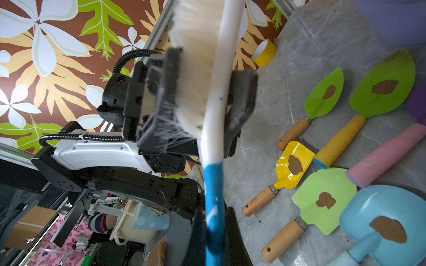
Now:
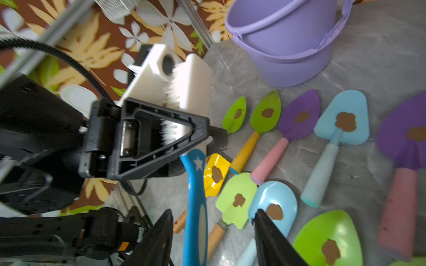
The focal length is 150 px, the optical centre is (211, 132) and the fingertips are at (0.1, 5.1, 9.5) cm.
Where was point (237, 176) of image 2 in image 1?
[324, 170]
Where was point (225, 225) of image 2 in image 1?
[305, 224]
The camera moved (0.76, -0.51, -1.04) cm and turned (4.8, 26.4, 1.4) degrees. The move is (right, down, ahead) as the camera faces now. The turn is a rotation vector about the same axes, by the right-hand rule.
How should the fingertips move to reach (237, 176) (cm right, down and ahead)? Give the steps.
Same point in image 1: (324, 170)
Lens distortion: small
Without the rotation = (324, 170) rotated by (-4.8, -26.4, -1.4) degrees = (241, 174)
Shift in x = 241 - 237 = 4 px, too small to triangulate
Depth by eye ~ 32.9 cm
Right of the camera ~ 5.6 cm
Down from the camera ~ 8.9 cm
Offset = (right, down, depth) - fingertips = (5.6, 8.9, 32.9) - (0.1, 5.1, 9.5) = (5.5, 3.8, 23.4) cm
Between the fingers? no
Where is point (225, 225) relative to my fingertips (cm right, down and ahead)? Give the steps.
Same point in image 1: (305, 224)
Lens distortion: small
Without the rotation = (305, 224) rotated by (-4.8, -26.4, -1.4) degrees = (230, 225)
Shift in x = 230 - 225 = 5 px, too small to triangulate
Depth by eye ~ 29.4 cm
Right of the camera ~ 2.8 cm
Down from the camera ~ 17.1 cm
Offset = (right, down, depth) - fingertips = (2.8, 17.1, 29.4) - (0.1, 5.1, 9.5) = (2.7, 12.0, 19.9) cm
Between the fingers? no
